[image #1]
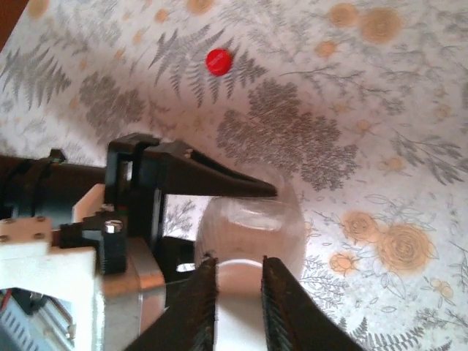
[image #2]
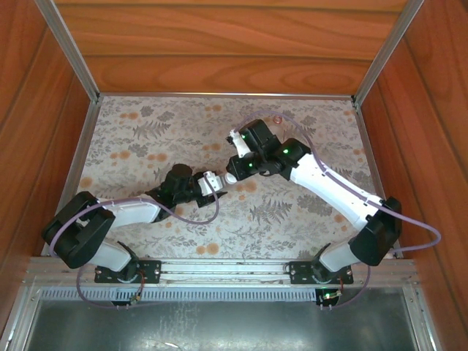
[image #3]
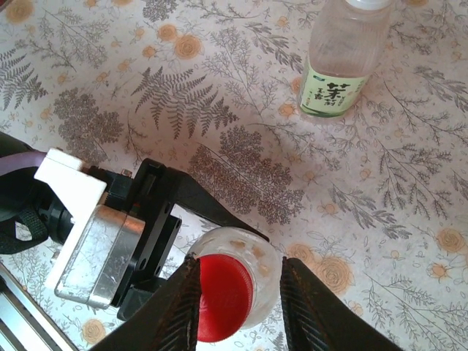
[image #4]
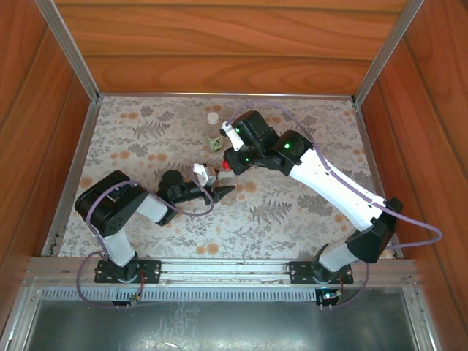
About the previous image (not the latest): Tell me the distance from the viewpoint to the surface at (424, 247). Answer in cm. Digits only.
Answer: 32.6
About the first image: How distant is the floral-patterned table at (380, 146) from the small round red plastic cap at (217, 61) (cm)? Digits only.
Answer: 19.7
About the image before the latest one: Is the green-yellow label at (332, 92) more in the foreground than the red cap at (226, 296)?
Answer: nope
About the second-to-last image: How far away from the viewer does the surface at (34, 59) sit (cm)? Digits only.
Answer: 43.3
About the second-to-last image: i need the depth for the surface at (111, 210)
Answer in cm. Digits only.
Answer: 13.0
